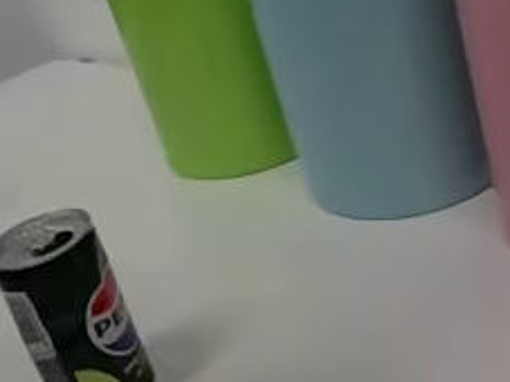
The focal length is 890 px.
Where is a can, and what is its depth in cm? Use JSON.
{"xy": [73, 320], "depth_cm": 43.0}
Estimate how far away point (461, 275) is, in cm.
50.1
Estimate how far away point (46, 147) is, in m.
0.864
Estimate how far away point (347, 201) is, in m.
0.580
